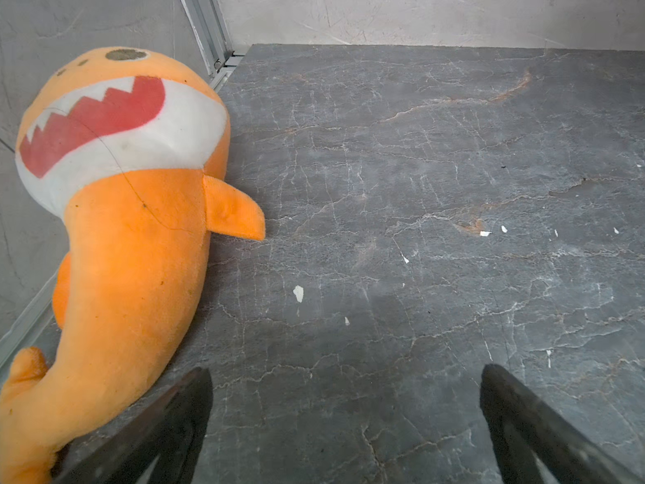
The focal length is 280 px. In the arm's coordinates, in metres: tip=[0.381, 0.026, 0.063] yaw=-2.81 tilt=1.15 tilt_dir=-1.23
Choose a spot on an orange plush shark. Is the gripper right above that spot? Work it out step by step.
Orange plush shark: pixel (133, 250)
Where the gripper would land: (349, 411)
Offset right in the picture ~ -0.101 m
Offset up in the picture ~ 0.056 m
Picture right, in the arm's axes = (cos(yaw), sin(yaw)) = (cos(-2.81), sin(-2.81)) = (-0.946, -0.326)
Picture up, in the arm's axes = (-sin(yaw), cos(yaw)) = (0.326, -0.946)
Move = offset right * picture right + offset up * picture up = -0.101 * (-0.946, -0.326) + 0.056 * (0.326, -0.946) = (0.114, -0.020) m
New position = tip + move = (0.381, 0.026) + (0.114, -0.020) = (0.495, 0.006) m
Distance to move = sqrt(0.114**2 + (-0.020)**2) = 0.116 m
Lined up (within 0.02 m)? 0.116 >= 0.02, so no
